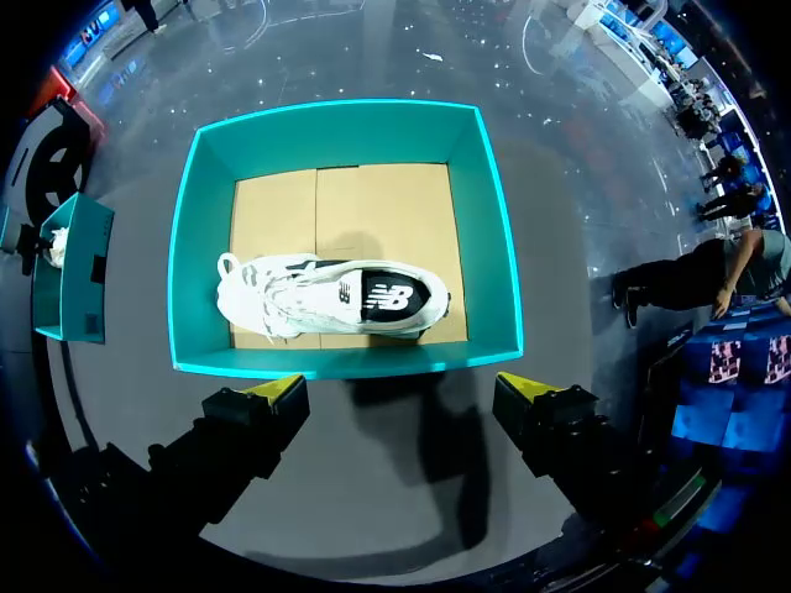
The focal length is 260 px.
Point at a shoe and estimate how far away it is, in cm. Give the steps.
Location: (300, 293)
Opposite edges: (333, 261), (333, 332)
Size in the image = 332 − 261 = 71 px
True size ≈ 7.4 cm
Distance = focal length × true size ÷ size in the image = 260 × 7.4 ÷ 71 = 27.1 cm
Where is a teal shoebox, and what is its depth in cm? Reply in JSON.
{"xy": [368, 130], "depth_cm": 29.9}
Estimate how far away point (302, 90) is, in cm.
40.0
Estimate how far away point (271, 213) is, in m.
0.35
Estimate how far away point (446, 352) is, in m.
0.28
